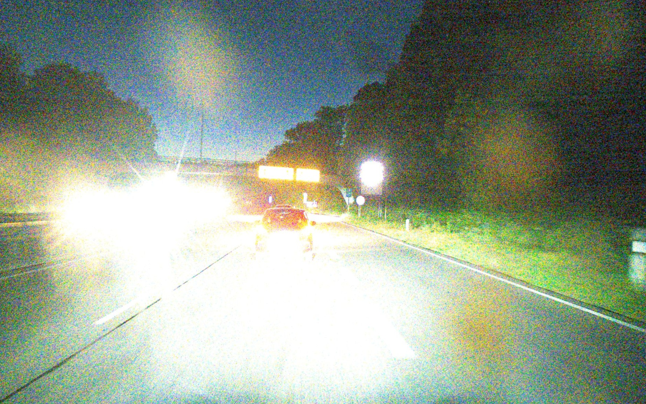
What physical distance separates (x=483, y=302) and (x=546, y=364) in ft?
12.9

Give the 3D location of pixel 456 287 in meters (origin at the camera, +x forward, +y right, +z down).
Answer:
(12.06, 2.69, 1.65)

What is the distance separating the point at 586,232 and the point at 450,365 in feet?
41.5

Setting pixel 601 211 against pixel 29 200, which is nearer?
pixel 601 211

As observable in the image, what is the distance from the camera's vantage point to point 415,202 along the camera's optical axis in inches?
1613

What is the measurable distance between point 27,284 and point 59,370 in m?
6.85

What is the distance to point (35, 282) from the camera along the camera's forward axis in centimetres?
1227

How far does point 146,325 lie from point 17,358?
191cm

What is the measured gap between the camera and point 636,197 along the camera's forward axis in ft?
48.9

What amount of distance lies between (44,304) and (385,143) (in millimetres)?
31660

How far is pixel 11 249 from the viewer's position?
1784 cm

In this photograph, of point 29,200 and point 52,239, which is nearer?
point 52,239

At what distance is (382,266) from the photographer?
639 inches

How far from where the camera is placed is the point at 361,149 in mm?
60044

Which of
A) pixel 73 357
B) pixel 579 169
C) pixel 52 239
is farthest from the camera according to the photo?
pixel 52 239

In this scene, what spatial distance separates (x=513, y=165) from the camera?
76.0 ft

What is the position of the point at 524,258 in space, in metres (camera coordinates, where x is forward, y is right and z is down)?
(15.84, 5.34, 1.44)

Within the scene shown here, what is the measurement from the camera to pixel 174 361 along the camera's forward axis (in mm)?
6060

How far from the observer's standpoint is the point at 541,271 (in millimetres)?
13127

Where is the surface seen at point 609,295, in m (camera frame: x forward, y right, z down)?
(10.20, 4.89, 1.51)

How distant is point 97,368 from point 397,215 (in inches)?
1826

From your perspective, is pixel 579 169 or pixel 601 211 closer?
pixel 601 211

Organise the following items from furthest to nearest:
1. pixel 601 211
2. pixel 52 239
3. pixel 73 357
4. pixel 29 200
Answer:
pixel 29 200 → pixel 52 239 → pixel 601 211 → pixel 73 357
